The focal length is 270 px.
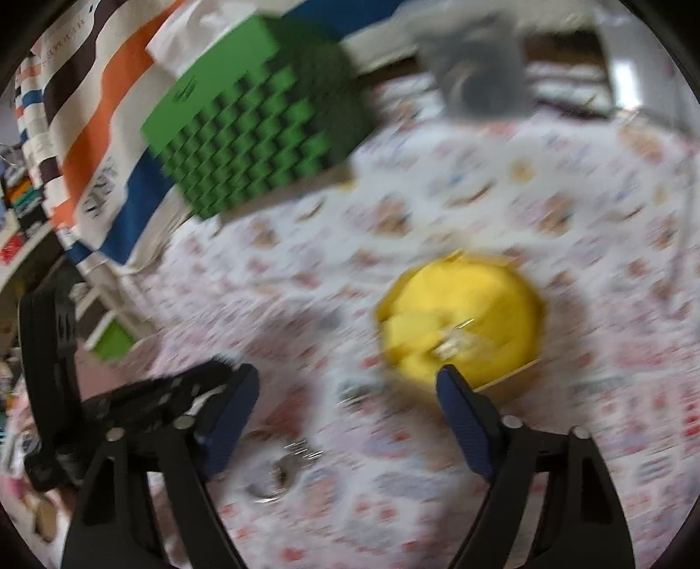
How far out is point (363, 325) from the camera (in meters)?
0.248

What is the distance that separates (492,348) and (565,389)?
2.50 inches

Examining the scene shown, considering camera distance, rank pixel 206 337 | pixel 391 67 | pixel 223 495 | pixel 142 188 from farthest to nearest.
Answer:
pixel 206 337 > pixel 142 188 > pixel 391 67 > pixel 223 495

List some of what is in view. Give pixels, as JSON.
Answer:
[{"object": "blurred silver ring", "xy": [280, 475]}]

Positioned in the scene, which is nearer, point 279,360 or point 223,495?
point 223,495

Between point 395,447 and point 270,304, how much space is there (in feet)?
0.785

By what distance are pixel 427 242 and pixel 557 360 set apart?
0.455 feet

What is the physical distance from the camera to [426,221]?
0.639 ft

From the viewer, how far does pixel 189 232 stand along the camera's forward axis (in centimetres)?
30.3

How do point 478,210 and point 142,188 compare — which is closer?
point 478,210

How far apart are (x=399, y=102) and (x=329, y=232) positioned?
0.520 ft

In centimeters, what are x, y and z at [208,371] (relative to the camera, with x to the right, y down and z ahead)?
(-10.0, 5.4, 16.8)

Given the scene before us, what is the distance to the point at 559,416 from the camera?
0.380 ft

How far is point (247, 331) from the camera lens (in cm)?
30.8

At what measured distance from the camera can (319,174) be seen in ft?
0.635

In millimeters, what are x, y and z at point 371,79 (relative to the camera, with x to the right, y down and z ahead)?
(24, -226, 212)

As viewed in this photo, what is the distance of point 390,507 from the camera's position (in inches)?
4.75

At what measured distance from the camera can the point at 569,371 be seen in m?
0.132
